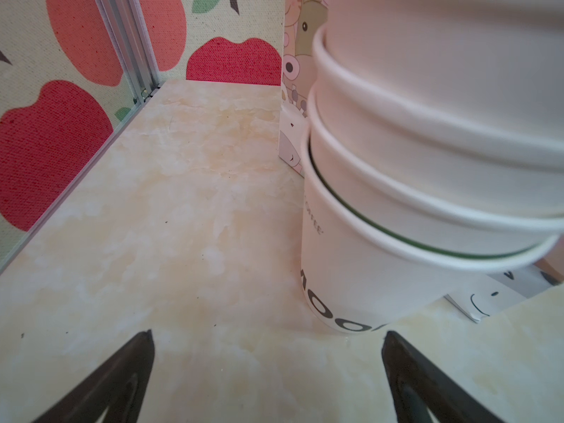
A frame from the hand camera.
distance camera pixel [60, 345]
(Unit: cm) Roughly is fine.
14
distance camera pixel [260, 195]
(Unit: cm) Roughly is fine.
23
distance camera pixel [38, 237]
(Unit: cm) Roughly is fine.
18
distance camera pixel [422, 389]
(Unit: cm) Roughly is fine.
8
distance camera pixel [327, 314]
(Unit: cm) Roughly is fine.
14
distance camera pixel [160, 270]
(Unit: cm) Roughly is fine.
17
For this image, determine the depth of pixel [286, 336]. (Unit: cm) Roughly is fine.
15
